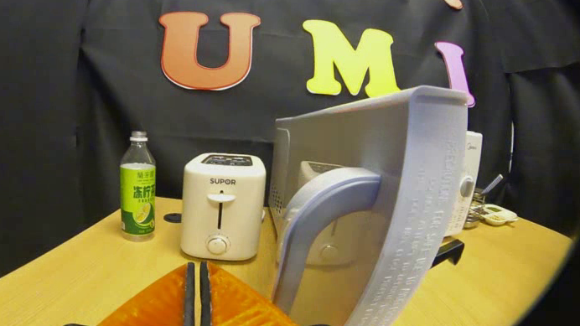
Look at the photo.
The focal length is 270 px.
Which has the larger depth value, point 64,89 or point 325,41? Answer in a sentence. Seen from the camera, of point 64,89 and point 325,41 the further one is point 325,41.
Give the depth of point 378,209 relative to the camera. Measure in metres. Answer in a sentence. The estimated depth of point 378,209 from the camera is 0.135 m.
From the camera, how far is point 209,185? Measure in metres. Answer in a sentence. Point 209,185 is at a depth of 0.340 m.
distance from camera to point 1,142? Measure in metres. Answer in a sentence. Point 1,142 appears at a camera distance of 0.352 m.
Could you check if point 335,12 is closer to the camera than 0.5 m? (yes/no) No.
In this picture, how far from the camera is point 405,246? Measure in metres. Answer in a sentence. Point 405,246 lies at roughly 0.128 m from the camera.
How much distance lies between point 1,142 and point 378,209, point to point? Measure in metres. Answer in a sentence. A straight line from point 1,142 to point 378,209 would be 0.752 m long.
Quick check: how far is point 325,41 from point 405,246? Measure in metres. Answer in a sentence. The vector from point 325,41 to point 405,246 has a length of 0.789 m.
